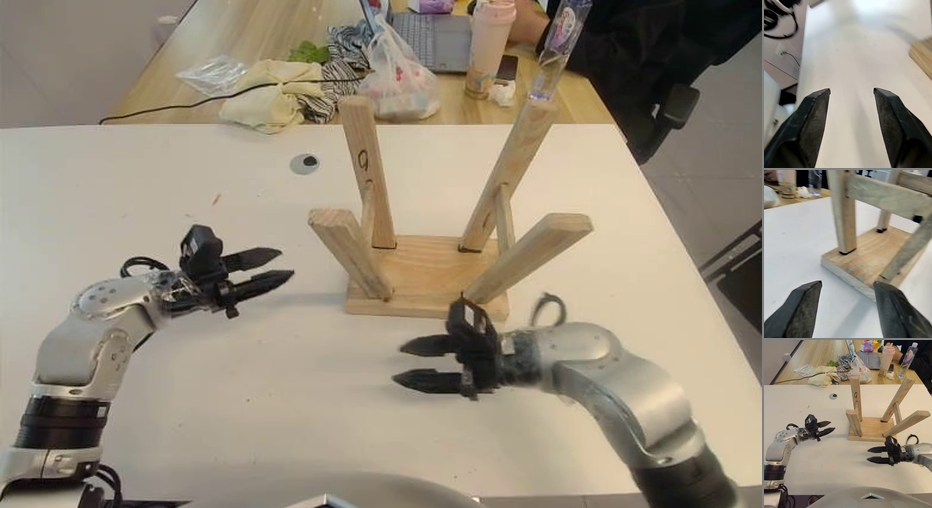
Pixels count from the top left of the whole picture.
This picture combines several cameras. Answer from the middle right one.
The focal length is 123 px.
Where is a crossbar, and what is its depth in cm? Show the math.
Location: (889, 197)
Opposite edges: (846, 185), (930, 210)
Size in the image = √((930 - 846)² + (210 - 185)²) = 88 px
Physical size ≈ 9.2 cm
Distance from the camera = focal length × physical size / size in the image = 123 × 9.2 / 88 = 12.9 cm
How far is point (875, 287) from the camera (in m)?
0.094
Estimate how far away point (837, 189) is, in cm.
14.4
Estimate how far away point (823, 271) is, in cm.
21.4
